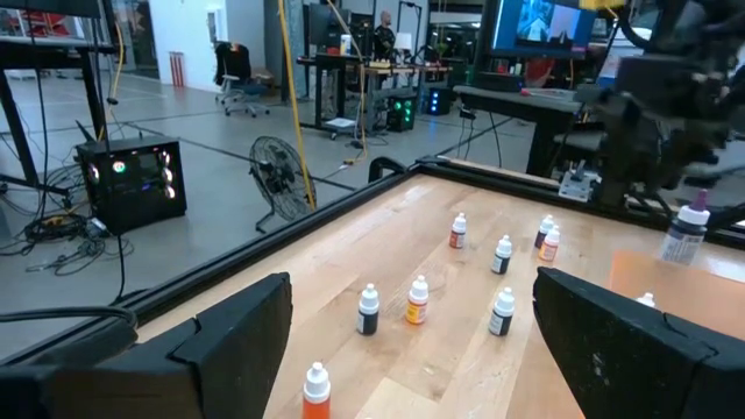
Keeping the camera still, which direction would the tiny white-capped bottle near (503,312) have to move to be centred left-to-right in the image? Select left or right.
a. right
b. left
b. left
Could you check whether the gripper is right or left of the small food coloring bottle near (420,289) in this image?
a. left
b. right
a. left
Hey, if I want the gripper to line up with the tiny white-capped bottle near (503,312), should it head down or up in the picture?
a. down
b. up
a. down
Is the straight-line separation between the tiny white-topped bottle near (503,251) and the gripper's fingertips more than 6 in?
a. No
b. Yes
b. Yes
